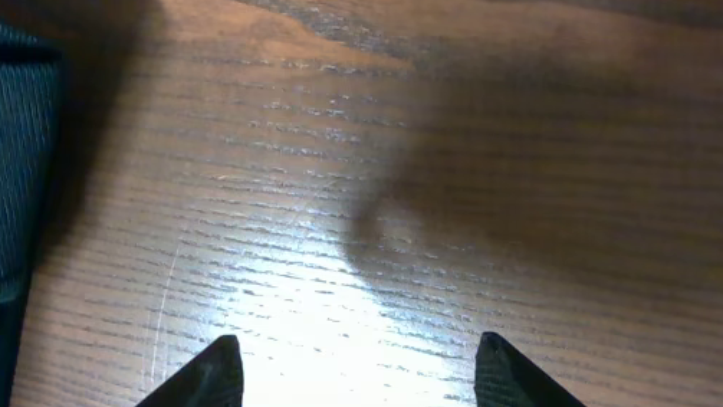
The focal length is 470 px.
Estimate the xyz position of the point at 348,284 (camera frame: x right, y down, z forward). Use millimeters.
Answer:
(-4, 23, 133)

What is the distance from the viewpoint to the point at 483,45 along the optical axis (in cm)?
12.0

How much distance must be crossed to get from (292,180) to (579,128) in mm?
78

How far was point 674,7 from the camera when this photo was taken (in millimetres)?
111

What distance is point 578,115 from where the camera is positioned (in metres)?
0.12

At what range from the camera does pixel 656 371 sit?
12.0 cm

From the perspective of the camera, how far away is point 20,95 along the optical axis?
0.12 meters

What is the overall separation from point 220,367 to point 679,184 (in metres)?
0.11

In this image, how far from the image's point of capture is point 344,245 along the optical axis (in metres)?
0.13

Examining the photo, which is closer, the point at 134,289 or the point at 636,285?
the point at 636,285

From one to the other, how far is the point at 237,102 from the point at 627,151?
0.344ft

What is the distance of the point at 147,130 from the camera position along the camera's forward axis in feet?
0.46

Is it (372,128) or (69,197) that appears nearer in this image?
(372,128)

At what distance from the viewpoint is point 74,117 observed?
0.475 feet

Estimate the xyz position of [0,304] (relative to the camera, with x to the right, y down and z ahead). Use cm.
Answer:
(-11.9, 3.3, 15.1)

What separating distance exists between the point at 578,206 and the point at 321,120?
0.235 ft

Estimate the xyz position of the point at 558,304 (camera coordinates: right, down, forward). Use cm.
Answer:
(5.2, 2.6, 12.3)

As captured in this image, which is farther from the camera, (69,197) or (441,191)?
(69,197)

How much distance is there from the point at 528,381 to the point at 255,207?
0.295 feet

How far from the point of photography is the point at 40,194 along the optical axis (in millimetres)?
135

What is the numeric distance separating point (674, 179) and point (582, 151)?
2.3cm
